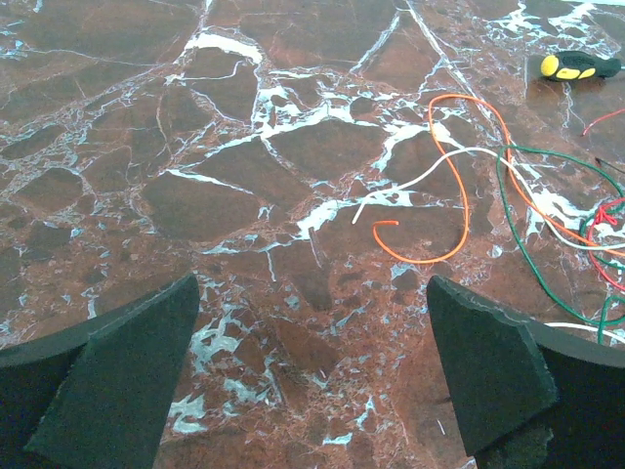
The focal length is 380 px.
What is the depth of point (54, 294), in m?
0.199
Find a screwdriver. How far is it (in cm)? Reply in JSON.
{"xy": [567, 65], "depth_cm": 33.9}
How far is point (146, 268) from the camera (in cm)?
21.3
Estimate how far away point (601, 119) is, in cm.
33.8
